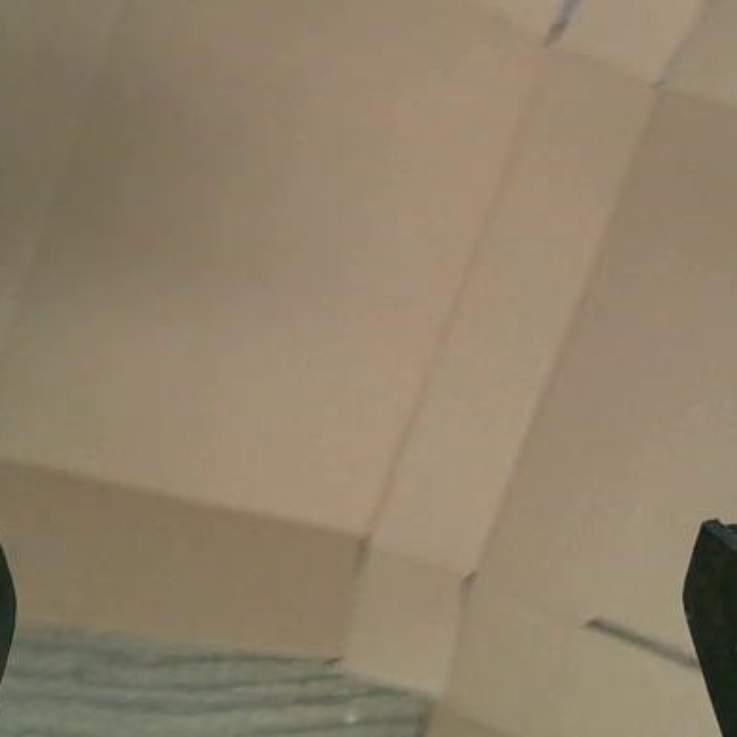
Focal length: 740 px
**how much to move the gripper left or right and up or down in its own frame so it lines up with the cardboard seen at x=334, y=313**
Left 0.5 cm and down 7.2 cm.

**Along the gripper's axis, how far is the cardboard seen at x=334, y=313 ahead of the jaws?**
22.6 cm.

